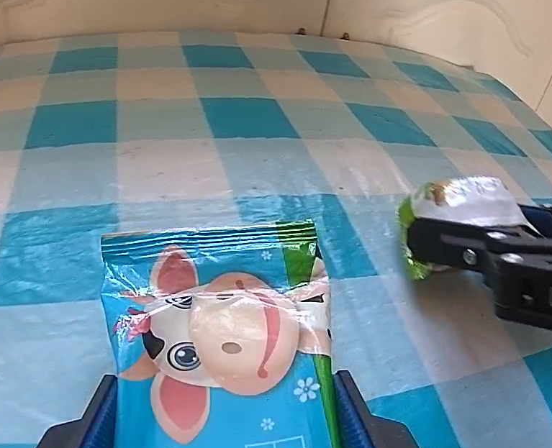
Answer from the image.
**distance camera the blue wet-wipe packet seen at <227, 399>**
109 mm

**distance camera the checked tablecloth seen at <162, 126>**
259 mm

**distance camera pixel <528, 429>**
147 mm

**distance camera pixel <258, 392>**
111 mm

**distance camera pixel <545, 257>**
120 mm

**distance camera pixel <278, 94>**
321 mm

